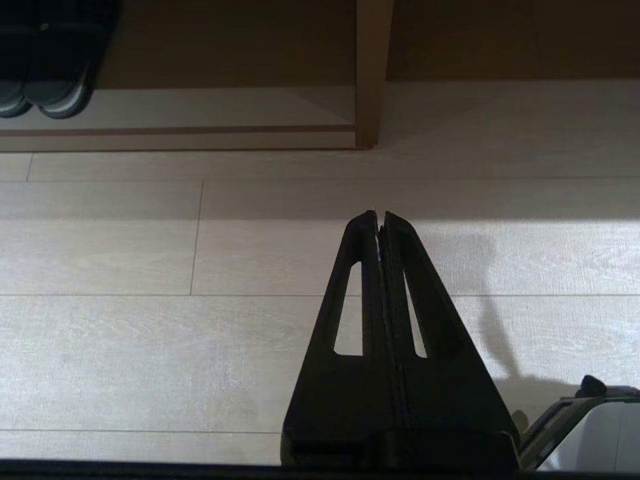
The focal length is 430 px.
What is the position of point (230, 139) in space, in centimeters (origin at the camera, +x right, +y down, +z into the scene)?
(-14.5, -16.5, 71.8)

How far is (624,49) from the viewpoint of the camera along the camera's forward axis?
75.4 centimetres

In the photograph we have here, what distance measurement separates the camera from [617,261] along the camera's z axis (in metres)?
0.650

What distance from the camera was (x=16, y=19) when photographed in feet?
2.390

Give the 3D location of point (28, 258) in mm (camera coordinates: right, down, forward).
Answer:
(-474, 30, 725)

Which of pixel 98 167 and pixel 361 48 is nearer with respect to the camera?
pixel 361 48

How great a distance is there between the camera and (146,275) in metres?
0.702

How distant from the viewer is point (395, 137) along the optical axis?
0.740 metres

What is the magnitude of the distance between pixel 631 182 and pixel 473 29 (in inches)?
15.24

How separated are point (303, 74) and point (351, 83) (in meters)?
0.079

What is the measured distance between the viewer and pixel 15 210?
75.3 cm

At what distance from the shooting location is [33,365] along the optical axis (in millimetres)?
671

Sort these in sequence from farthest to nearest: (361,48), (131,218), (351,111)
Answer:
(131,218) > (351,111) > (361,48)

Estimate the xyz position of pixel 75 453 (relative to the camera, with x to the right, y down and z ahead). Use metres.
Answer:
(-0.340, 0.297, 0.614)

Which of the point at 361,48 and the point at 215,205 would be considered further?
the point at 215,205

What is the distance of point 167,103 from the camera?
70.7 centimetres

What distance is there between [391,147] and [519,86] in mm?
256

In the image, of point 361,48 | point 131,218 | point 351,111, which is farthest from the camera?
point 131,218

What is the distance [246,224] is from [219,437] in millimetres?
322

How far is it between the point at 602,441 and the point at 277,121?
57.6 cm

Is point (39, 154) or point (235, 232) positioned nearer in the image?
point (235, 232)

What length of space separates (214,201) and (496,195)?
464 millimetres

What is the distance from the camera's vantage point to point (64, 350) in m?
0.675
